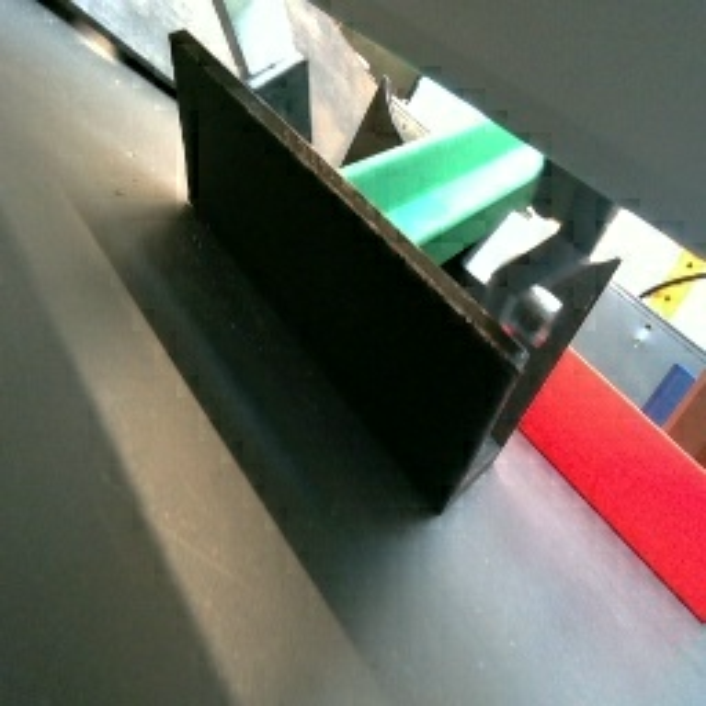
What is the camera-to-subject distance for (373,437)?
0.379ft

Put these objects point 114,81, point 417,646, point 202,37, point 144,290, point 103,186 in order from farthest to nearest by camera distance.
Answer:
point 202,37 → point 114,81 → point 103,186 → point 144,290 → point 417,646

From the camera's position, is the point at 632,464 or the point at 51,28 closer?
the point at 51,28

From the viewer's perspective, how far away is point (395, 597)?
0.075 meters

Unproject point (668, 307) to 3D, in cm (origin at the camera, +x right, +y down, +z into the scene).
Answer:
(42.7, -4.5, 56.2)

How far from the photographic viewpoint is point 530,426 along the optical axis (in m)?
0.275

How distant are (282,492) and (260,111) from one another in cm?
7.4

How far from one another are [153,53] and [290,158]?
25.1 centimetres

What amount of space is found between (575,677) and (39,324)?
4.68 inches

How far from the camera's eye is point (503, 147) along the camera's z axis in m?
0.156

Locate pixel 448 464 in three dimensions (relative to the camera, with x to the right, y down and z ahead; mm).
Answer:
(24, 19, 98)

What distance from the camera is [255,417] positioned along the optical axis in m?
0.086

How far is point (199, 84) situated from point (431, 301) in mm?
85

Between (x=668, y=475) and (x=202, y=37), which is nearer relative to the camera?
(x=668, y=475)

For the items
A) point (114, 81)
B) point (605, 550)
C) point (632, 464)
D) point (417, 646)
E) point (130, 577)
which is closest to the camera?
point (130, 577)

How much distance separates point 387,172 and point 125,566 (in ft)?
0.352

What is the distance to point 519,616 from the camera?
0.100 m

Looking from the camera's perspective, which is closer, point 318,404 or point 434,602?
point 434,602

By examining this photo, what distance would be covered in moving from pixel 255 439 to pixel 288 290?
0.049 metres

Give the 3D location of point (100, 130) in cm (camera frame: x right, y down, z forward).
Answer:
(-8.5, -5.8, 14.9)

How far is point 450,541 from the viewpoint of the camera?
10.4cm

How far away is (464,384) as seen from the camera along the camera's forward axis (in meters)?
0.087

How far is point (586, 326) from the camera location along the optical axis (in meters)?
0.539
